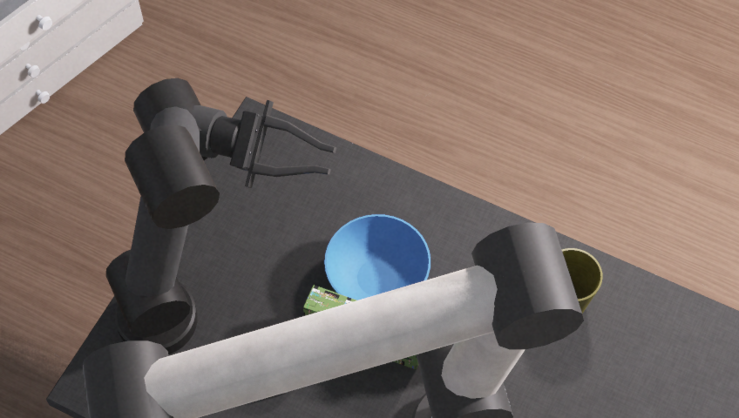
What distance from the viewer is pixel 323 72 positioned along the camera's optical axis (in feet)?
10.649

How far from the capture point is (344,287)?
225.6 cm

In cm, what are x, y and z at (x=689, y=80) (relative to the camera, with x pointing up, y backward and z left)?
(29.0, -322.6, -72.3)

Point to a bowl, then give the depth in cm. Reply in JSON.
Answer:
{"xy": [376, 257], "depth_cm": 229.4}

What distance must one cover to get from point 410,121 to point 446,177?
0.164m

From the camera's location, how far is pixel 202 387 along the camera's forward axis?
1.744 meters

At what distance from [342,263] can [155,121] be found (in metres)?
0.396

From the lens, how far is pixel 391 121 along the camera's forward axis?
318.1 cm

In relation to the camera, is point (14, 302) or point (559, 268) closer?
point (559, 268)

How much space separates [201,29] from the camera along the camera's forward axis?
3.308m

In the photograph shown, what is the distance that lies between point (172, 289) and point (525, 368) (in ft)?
1.819

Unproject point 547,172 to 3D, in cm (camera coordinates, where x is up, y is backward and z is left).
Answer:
(7.9, -311.3, -38.8)

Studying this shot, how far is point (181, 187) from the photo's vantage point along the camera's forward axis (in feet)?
6.099

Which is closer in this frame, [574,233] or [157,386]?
[157,386]

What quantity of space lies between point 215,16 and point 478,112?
0.659m

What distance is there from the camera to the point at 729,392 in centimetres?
218.2

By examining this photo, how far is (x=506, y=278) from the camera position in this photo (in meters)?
1.699

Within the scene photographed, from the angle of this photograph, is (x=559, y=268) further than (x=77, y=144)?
No
